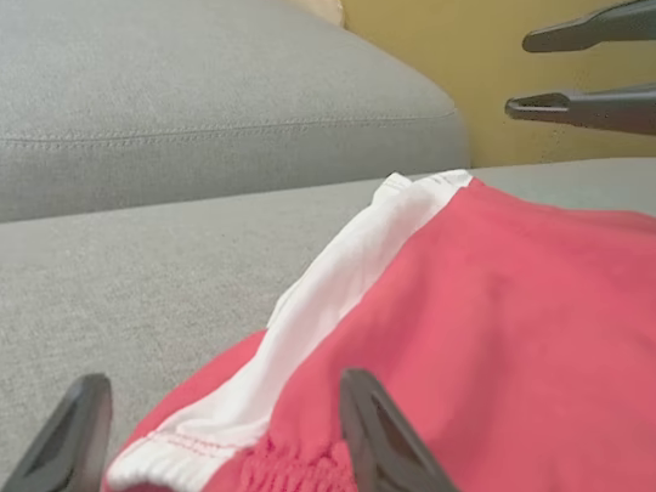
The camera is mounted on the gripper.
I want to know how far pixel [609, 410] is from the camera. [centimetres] around 17.3 centimetres
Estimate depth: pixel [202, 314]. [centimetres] around 22.2 centimetres
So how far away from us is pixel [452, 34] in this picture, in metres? around 0.785 metres
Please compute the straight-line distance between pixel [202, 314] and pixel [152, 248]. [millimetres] around 59 millimetres
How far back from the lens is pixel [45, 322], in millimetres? around 199 millimetres
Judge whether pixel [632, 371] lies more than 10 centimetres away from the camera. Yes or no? yes
